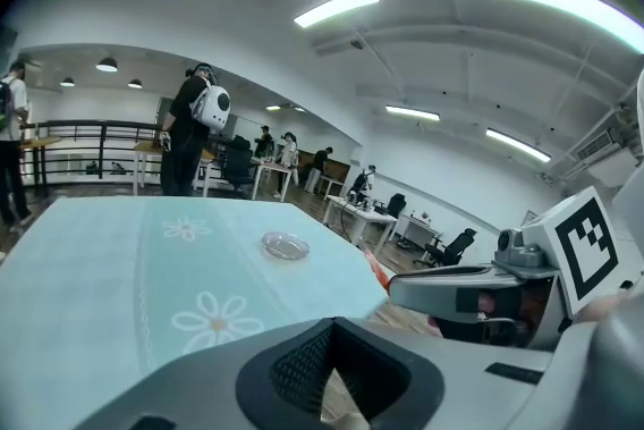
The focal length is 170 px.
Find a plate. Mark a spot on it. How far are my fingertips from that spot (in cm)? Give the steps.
Where the fingertips would meet: pixel (339, 316), depth ≈ 11.0 cm
Plate: pixel (286, 246), depth ≈ 55.5 cm
Ahead = object depth − fingertip depth = 55.5 − 11.0 = 44.5 cm
Right of the fingertips ≈ -14.5 cm
Down from the fingertips ≈ -2.5 cm
Distance = √(ahead² + right² + down²) = √(44.5² + (-14.5)² + (-2.5)²) = 46.9 cm
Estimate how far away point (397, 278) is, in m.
0.135
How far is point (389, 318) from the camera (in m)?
1.517
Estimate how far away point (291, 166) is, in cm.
349.5
